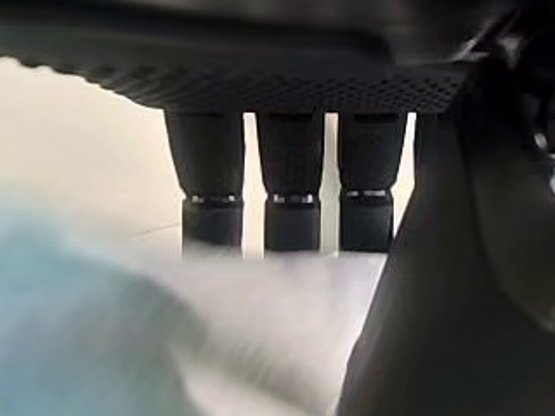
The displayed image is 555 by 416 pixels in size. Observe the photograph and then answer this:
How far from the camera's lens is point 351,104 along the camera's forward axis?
8.6 cm

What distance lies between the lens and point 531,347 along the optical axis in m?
0.06

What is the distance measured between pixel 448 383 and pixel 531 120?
37 mm

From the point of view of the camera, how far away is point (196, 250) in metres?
0.17

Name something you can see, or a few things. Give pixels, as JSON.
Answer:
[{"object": "grey cushion", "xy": [32, 373]}]

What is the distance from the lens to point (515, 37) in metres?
0.06

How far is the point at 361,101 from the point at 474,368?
1.66 inches

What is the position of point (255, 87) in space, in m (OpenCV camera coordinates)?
(-0.003, -0.018, 0.078)

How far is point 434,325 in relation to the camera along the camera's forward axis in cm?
7.0

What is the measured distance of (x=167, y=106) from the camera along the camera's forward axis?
3.57 inches

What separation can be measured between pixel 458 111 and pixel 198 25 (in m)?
0.04

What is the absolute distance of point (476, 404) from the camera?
0.07 metres

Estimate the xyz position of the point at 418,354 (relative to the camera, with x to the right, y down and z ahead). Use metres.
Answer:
(0.020, 0.020, 0.073)

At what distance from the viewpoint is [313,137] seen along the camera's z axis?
0.13 m
